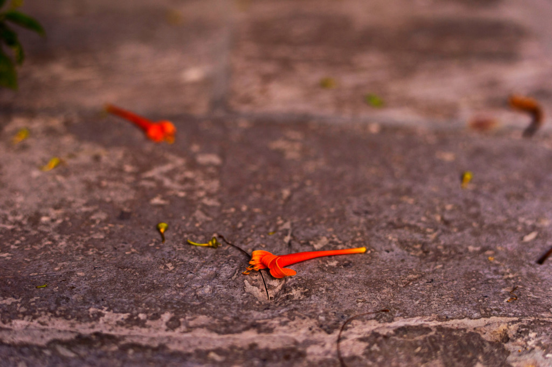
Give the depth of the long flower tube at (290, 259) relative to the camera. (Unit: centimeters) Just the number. 32.8
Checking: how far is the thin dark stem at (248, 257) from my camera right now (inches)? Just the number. 13.2
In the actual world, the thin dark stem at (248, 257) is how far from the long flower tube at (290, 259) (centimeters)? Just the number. 2.6
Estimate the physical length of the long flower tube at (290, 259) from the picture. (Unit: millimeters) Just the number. 72
